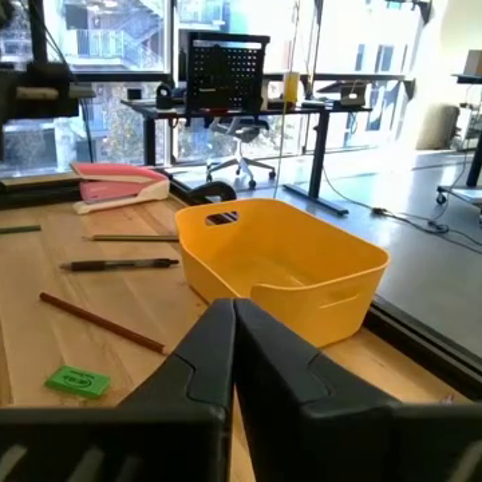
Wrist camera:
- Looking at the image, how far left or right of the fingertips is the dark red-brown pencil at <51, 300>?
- Close to 6.4 inches left.
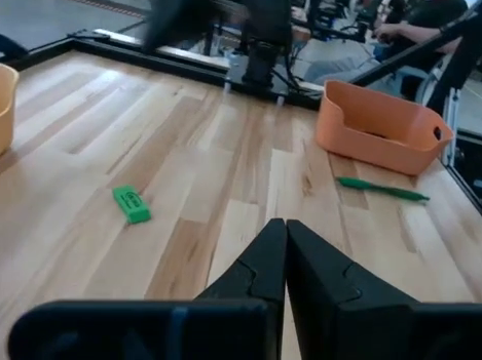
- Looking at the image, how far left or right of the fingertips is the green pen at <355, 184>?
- Close to 4.7 inches right.
